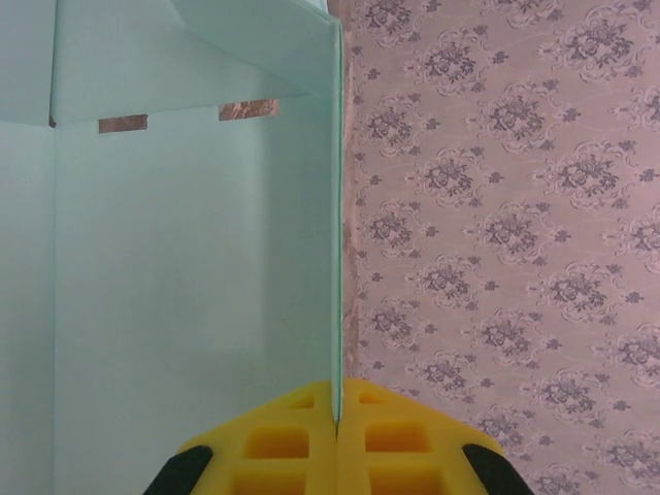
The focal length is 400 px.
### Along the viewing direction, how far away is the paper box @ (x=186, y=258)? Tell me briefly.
It's about 12.0 centimetres away.

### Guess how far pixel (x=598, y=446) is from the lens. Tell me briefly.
Somewhere near 42.9 centimetres.

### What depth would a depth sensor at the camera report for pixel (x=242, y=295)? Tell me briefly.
I'd estimate 12.0 centimetres.

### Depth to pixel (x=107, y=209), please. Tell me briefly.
12.2 centimetres or so.

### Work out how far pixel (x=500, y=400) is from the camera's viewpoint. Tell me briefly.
Maybe 46.0 centimetres.

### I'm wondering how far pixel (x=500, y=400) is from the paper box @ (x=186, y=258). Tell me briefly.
44.9 centimetres or so.

